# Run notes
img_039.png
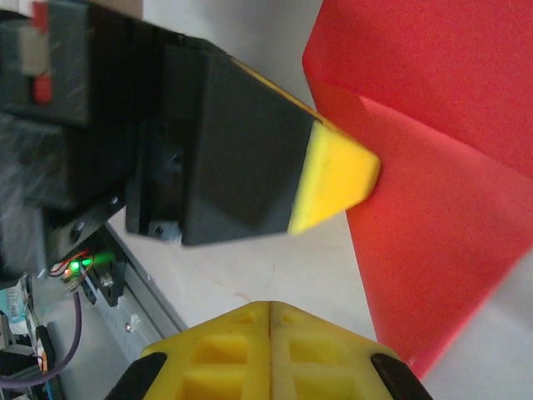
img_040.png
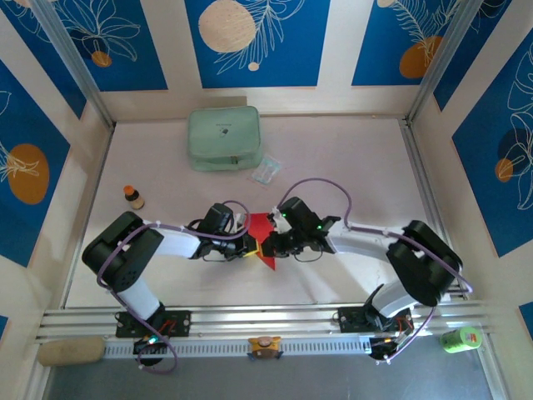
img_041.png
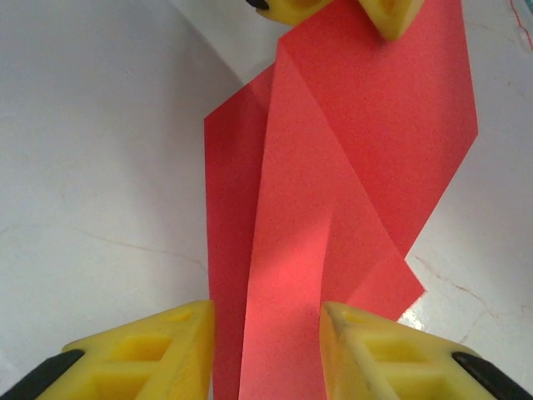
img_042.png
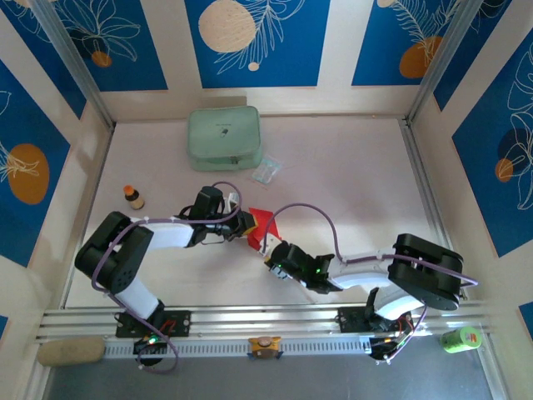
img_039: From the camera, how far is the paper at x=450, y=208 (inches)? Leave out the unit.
4.1

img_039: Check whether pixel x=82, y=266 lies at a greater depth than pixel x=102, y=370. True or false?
false

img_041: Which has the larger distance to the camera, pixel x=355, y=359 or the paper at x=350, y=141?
paper at x=350, y=141

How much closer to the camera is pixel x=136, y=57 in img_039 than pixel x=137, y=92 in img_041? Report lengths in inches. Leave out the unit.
1.9

